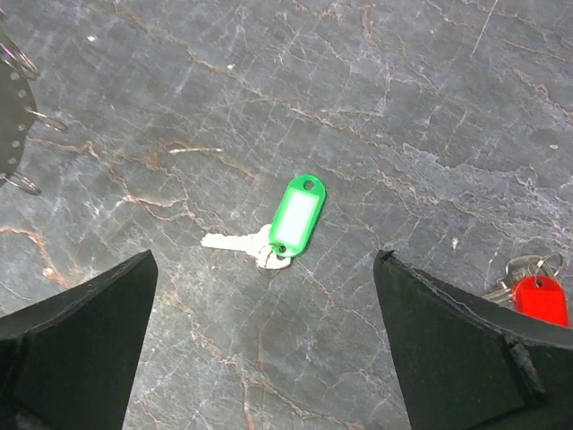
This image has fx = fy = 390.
On which side should I place a label so it sits over the red key at <540, 304>, left or right?
right
Would a hand coming straight in from the left edge of the frame pass the red key at <540, 304>'s horizontal position before reaching the green key at <297, 212>'s?
no
